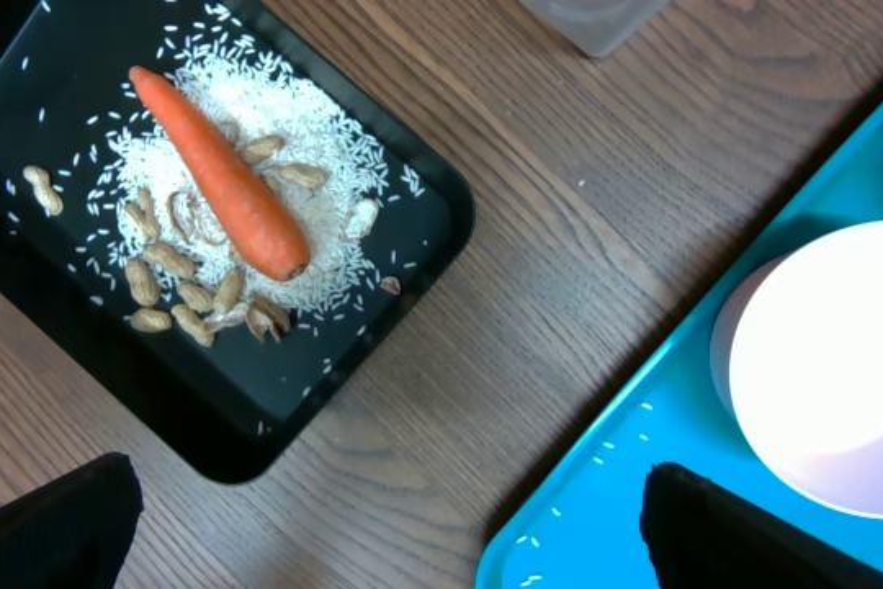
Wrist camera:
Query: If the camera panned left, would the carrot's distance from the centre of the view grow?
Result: no
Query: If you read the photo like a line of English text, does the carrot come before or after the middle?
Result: before
